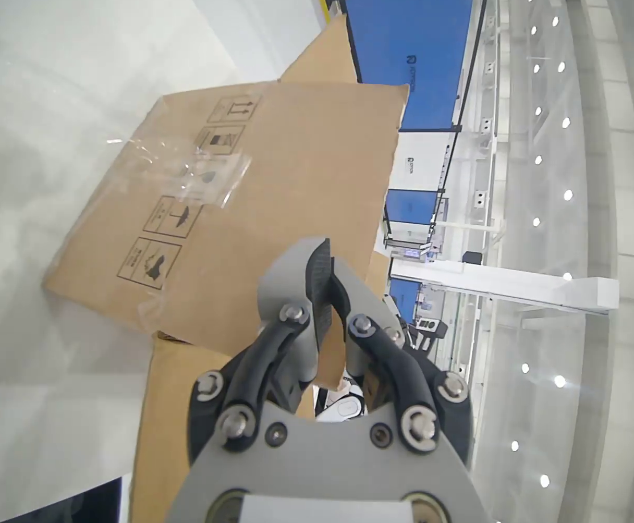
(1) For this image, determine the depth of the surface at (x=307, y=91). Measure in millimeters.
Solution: 203 millimetres
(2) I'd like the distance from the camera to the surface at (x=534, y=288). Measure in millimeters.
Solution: 3919 millimetres
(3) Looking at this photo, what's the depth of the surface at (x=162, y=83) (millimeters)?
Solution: 285 millimetres
